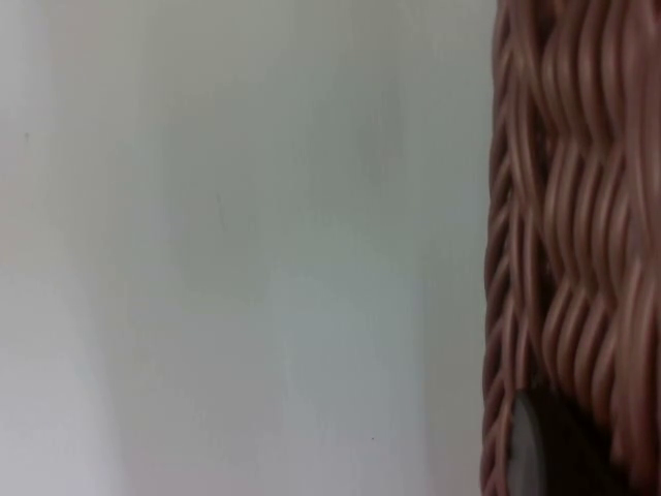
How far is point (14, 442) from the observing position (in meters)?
0.175

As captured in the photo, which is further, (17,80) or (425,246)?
(425,246)

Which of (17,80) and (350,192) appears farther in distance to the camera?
(350,192)

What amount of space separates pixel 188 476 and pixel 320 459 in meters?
0.046

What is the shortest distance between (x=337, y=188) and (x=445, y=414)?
99mm

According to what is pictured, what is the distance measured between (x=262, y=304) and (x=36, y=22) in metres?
0.100

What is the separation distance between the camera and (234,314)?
19.9 cm

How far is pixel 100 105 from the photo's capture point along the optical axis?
0.173 metres

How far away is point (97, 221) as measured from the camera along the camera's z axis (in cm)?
17.7

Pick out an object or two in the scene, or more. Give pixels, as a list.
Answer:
- weave (564,237)

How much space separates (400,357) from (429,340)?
0.043ft

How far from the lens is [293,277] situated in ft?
0.676

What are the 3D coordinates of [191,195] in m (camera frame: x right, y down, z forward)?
(-0.042, -0.019, 0.188)

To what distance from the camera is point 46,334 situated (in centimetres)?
17.5

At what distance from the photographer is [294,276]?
0.206 meters

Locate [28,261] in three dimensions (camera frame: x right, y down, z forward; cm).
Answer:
(-8.2, 0.1, 17.1)

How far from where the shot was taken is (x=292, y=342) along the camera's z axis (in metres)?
0.210

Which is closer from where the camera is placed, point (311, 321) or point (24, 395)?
point (24, 395)
